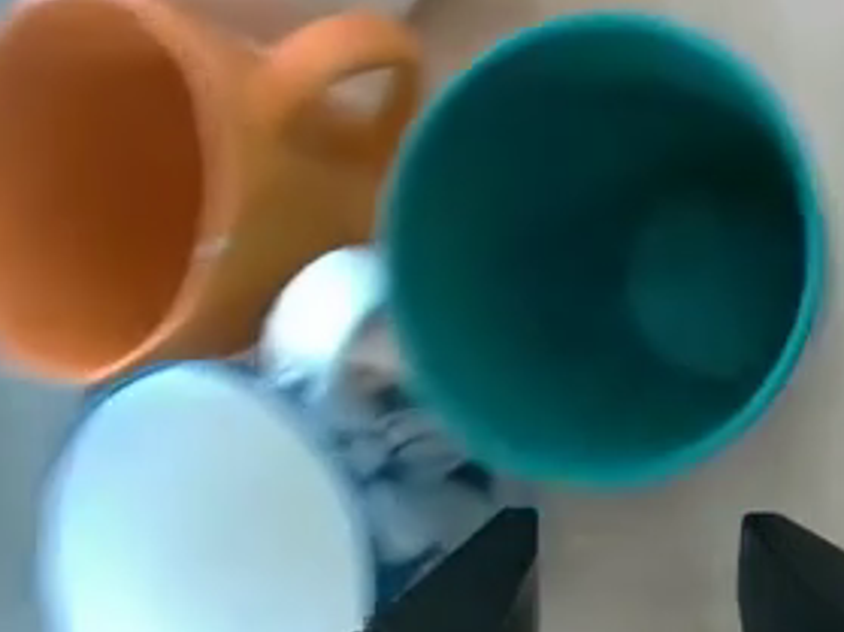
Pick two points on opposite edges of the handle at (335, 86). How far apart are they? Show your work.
Actual size ~ 3.1 cm
Opposite edges: (319, 139), (359, 12)
Size in pixels = sqrt((359 - 319)**2 + (139 - 12)**2) = 133 px
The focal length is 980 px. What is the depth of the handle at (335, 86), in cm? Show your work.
Distance = focal length * actual size / size in pixels = 980 * 3.1 / 133 = 22.8 cm
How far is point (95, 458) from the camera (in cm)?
20.2
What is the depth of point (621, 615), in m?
0.27
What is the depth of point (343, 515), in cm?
17.9
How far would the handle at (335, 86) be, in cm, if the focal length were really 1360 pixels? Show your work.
Distance = focal length * actual size / size in pixels = 1360 * 3.1 / 133 = 31.7 cm
